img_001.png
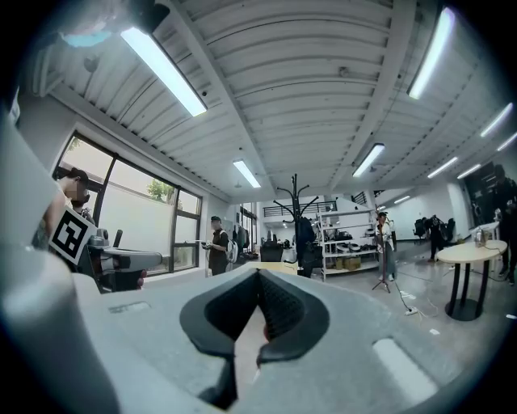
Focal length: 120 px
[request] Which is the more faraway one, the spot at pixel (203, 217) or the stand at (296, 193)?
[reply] It's the spot at pixel (203, 217).
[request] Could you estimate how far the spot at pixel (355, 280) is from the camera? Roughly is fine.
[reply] I'd say 7 feet.
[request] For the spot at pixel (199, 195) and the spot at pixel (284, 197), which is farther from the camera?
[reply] Looks like the spot at pixel (284, 197).
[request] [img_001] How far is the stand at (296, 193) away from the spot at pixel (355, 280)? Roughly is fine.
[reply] 10 feet or so.
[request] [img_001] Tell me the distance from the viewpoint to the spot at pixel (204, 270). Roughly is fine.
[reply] Roughly 10 feet.
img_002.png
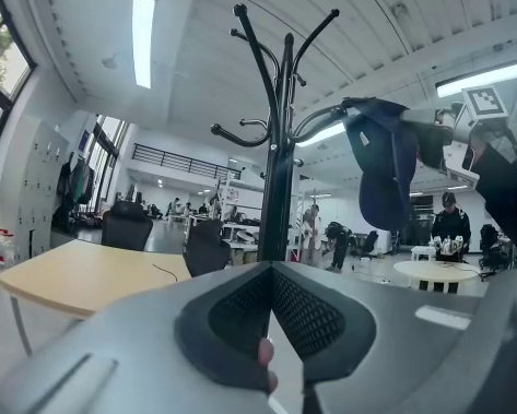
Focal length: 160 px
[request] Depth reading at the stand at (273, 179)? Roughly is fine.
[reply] It's 1 foot away.
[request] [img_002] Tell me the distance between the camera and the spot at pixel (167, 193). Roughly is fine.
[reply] I'd say 17 feet.
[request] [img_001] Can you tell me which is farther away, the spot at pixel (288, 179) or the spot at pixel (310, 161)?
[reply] That's the spot at pixel (288, 179).
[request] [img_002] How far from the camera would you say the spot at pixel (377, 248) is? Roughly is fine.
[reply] It's 15 feet away.
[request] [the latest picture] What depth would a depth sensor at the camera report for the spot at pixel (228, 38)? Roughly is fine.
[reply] It's about 4 feet away.
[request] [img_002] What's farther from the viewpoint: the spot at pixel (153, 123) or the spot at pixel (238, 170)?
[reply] the spot at pixel (238, 170)
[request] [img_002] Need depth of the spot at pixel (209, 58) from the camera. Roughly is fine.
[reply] It's 5 feet away.
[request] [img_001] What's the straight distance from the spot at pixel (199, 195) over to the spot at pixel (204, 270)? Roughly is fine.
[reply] It comes to 7 feet.
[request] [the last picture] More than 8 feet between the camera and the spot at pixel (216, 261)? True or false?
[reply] False
